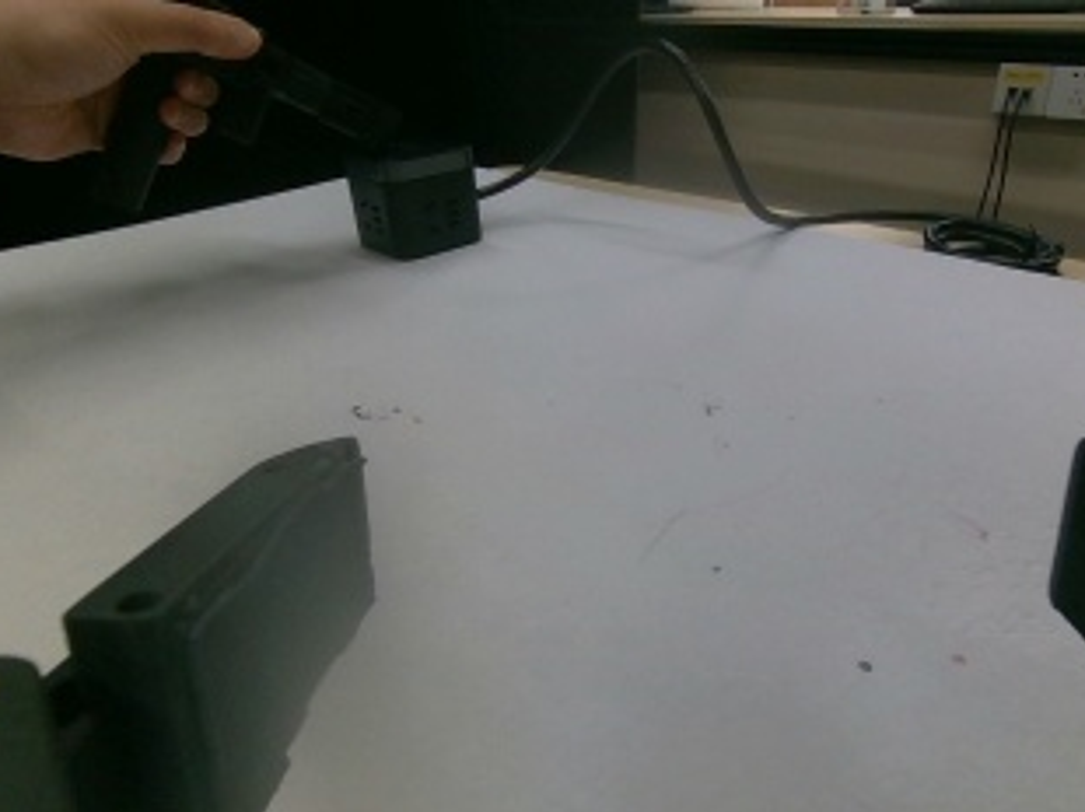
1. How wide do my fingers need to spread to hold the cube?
Around 7.1 centimetres, I'd say.
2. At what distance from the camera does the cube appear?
Approximately 42.8 centimetres.
